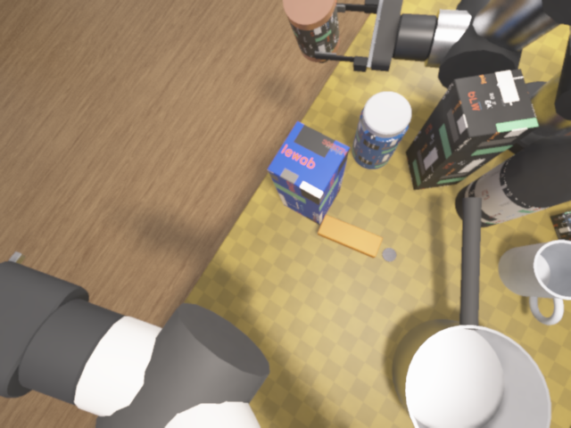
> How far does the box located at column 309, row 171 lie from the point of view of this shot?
Looks like 38.3 cm.
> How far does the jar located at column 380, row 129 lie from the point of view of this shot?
Looks like 43.6 cm.
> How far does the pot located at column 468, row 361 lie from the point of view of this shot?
Looks like 49.3 cm.
